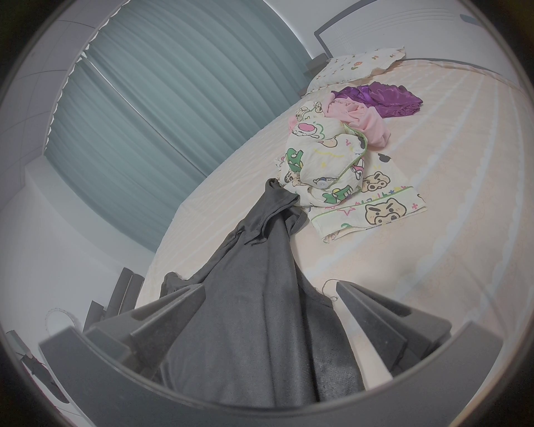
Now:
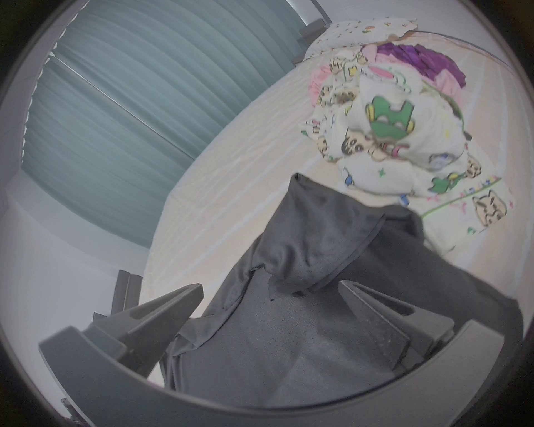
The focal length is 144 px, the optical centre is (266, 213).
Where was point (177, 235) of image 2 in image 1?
[183, 235]
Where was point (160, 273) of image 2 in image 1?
[164, 264]
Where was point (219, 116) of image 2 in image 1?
[231, 140]
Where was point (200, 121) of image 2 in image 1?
[215, 143]
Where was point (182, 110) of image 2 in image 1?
[199, 132]
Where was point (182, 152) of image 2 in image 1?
[196, 168]
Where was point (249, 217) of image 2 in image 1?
[232, 221]
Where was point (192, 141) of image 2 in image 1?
[206, 160]
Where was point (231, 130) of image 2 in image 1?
[237, 156]
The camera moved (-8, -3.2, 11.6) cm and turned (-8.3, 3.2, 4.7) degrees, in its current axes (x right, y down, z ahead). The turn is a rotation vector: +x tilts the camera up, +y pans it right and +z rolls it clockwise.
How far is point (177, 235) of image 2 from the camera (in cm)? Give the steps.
Match in image 1: (183, 235)
Lens distortion: too large to triangulate
Depth by eye ≈ 47.0 cm
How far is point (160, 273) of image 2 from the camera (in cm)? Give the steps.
Match in image 1: (164, 264)
Lens distortion: too large to triangulate
Depth by eye ≈ 43.7 cm
